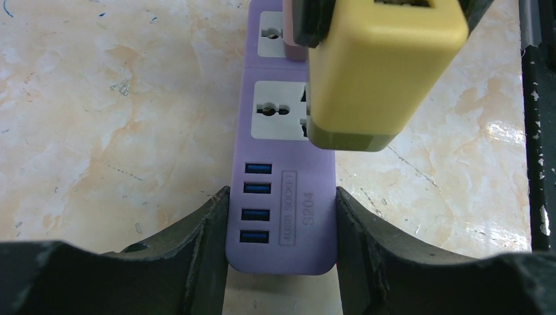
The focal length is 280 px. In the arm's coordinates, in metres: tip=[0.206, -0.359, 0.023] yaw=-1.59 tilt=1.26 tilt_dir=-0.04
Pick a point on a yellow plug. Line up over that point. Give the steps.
Yellow plug: at (379, 62)
Going straight down, the gripper lands at: (282, 194)
Gap right in the image ≈ 0.012 m
Gap up in the image ≈ -0.001 m
Image right, in the arm's axes = (cos(yaw), sin(yaw)) = (cos(-1.59), sin(-1.59)) = (-0.019, -1.000)
Image up, in the arm's axes = (-sin(yaw), cos(yaw)) = (1.000, -0.019)
Move = gap right × image right + gap up × image up = 0.012 × (-0.019, -1.000) + (-0.001) × (1.000, -0.019) = (-0.001, -0.012) m
Goal = tip + move = (0.206, -0.359) + (-0.001, -0.012) = (0.205, -0.371) m
Length of the move = √((-0.001)² + (-0.012)²) = 0.012 m
Lined up to begin with (within 0.02 m)? 0.012 < 0.02, so yes
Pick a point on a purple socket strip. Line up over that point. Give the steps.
Purple socket strip: at (280, 233)
Going straight down, the gripper lands at: (282, 194)
Gap right in the image ≈ -0.003 m
Gap up in the image ≈ -0.023 m
Image right, in the arm's axes = (cos(yaw), sin(yaw)) = (cos(-1.59), sin(-1.59)) = (-0.019, -1.000)
Image up, in the arm's axes = (-sin(yaw), cos(yaw)) = (1.000, -0.019)
Move = gap right × image right + gap up × image up = -0.003 × (-0.019, -1.000) + (-0.023) × (1.000, -0.019) = (-0.023, 0.003) m
Goal = tip + move = (0.206, -0.359) + (-0.023, 0.003) = (0.183, -0.356) m
Length of the move = √((-0.023)² + 0.003²) = 0.023 m
Lined up to begin with (within 0.02 m)? 0.023 ≥ 0.02, so no
